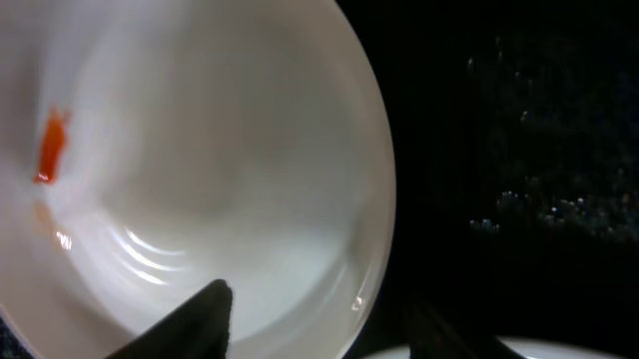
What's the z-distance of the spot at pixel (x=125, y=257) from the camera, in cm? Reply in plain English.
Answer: 15.2 cm, roughly.
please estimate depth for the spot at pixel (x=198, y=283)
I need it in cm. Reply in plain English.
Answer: About 14.1 cm from the camera.
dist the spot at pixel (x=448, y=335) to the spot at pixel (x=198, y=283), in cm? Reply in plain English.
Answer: Roughly 11.0 cm in a straight line.
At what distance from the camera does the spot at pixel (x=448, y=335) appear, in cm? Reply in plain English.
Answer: Around 6.5 cm.
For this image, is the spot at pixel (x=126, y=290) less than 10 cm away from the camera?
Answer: No.
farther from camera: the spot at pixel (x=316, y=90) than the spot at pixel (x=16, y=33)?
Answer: No.
